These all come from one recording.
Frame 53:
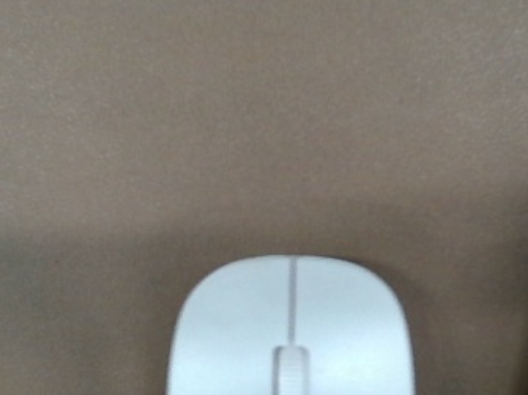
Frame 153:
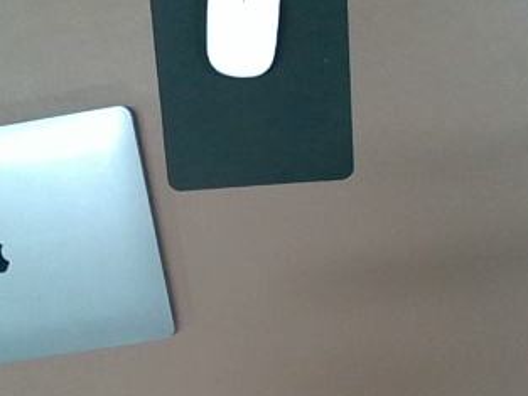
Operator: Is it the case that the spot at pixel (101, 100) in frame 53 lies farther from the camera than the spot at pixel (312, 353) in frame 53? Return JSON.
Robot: {"result": true}
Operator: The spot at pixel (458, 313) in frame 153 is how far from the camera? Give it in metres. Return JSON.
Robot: {"result_m": 0.607}
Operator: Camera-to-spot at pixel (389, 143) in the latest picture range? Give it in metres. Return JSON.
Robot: {"result_m": 0.585}
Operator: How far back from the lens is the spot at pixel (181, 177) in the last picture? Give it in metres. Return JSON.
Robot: {"result_m": 0.588}
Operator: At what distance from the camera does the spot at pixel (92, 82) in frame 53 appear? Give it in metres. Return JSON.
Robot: {"result_m": 0.154}
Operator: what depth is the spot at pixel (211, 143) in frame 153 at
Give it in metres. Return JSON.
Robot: {"result_m": 0.584}
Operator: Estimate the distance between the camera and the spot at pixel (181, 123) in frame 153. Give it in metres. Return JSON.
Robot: {"result_m": 0.582}
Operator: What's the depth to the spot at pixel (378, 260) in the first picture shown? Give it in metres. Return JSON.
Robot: {"result_m": 0.150}
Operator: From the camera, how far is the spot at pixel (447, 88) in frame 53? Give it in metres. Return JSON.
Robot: {"result_m": 0.148}
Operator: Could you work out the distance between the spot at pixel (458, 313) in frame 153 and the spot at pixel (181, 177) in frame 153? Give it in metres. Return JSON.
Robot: {"result_m": 0.286}
